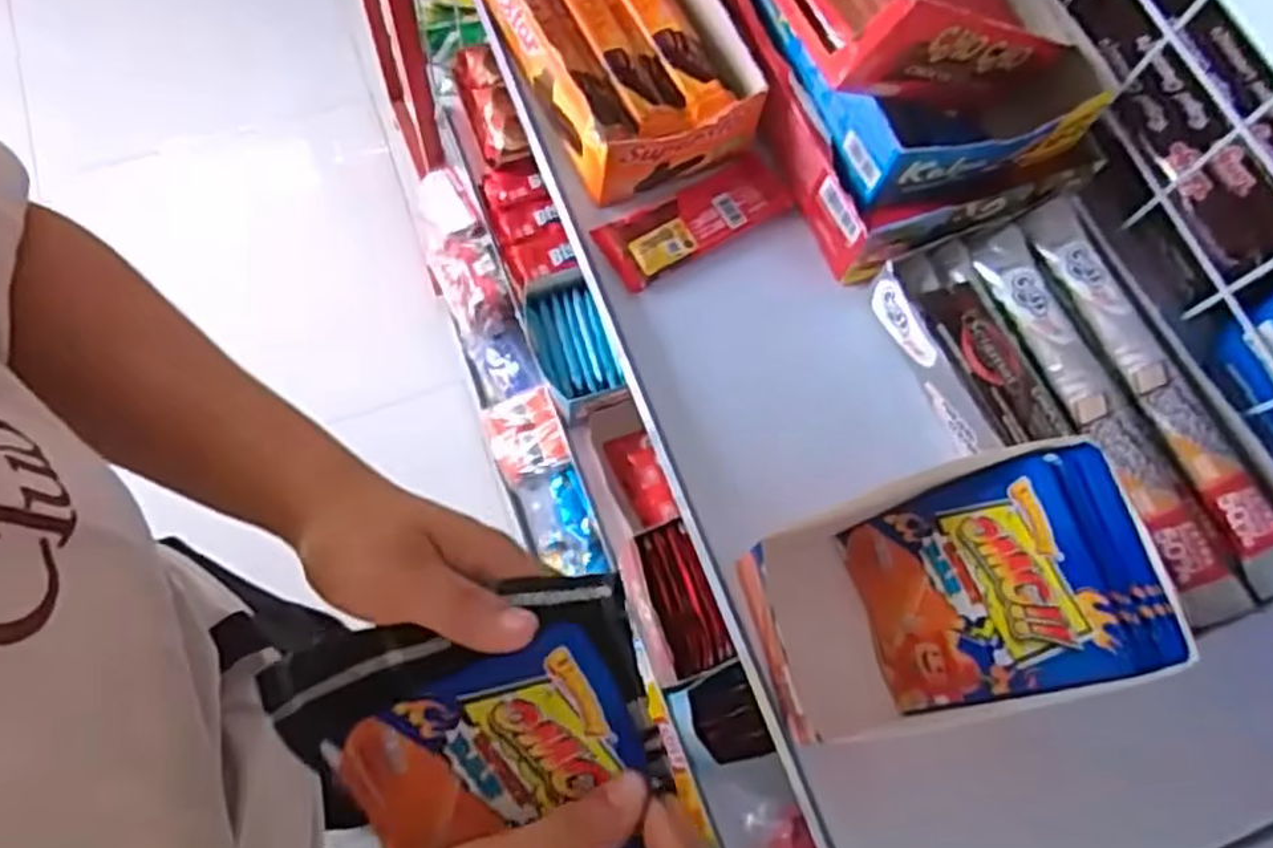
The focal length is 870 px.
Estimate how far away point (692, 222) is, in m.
0.524
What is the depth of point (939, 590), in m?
0.369
